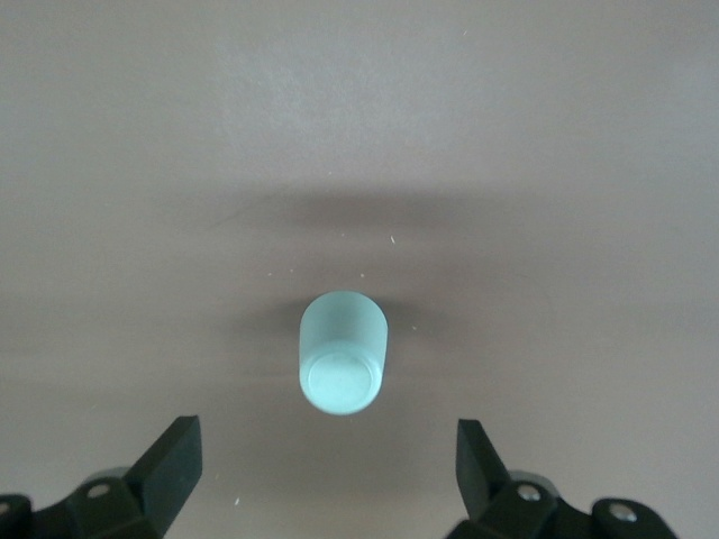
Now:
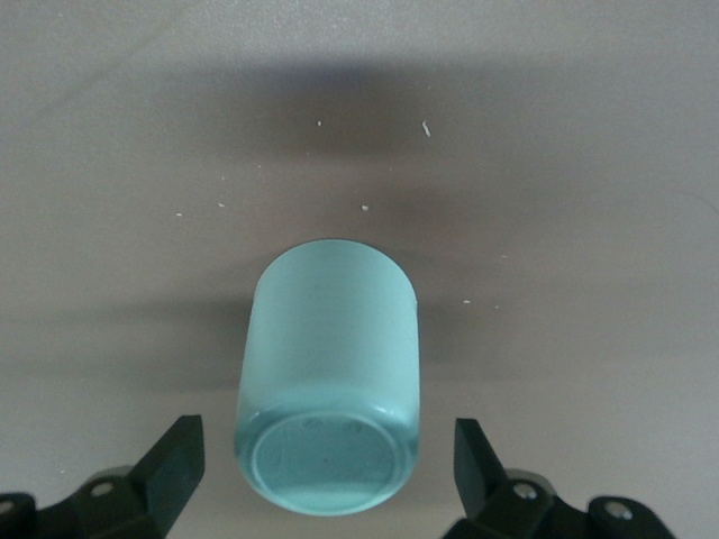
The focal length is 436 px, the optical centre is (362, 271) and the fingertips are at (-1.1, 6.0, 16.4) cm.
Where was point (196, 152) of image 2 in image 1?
[284, 244]
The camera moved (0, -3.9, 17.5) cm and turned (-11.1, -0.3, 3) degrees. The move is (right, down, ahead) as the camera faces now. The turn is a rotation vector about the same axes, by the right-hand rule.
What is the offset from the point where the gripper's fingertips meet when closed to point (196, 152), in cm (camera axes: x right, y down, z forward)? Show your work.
In image 1: (284, 244)
Lens distortion: small
With the camera's turn undone = (284, 244) rotated by (11.1, 0.3, -3) degrees = (280, 161)
Shift in x = 280 - 196 = 84 px
Pixels from centre = 280 - 362 = -82 px
Depth = (focal length × move right - pixels from centre × move ahead) / shift = (436 × 0 - (-82) × 17.5) / 84 = (0 - (-1435)) / 84 = 1435 / 84 = 17.1 cm
Right of the camera = (x - centre x) × depth / focal length = (196 - 362) × 17.1 / 436 = -6.5 cm
Down from the camera = (y - centre y) × depth / focal length = (152 - 271) × 17.1 / 436 = -4.7 cm
From the fingertips = (right, down, depth) - fingertips = (-6.5, -4.7, 17.1) - (-1.1, 6.0, 16.4) = (-5.4, -10.7, 0.7) cm
If I closed now, would that point be between the fingertips? no
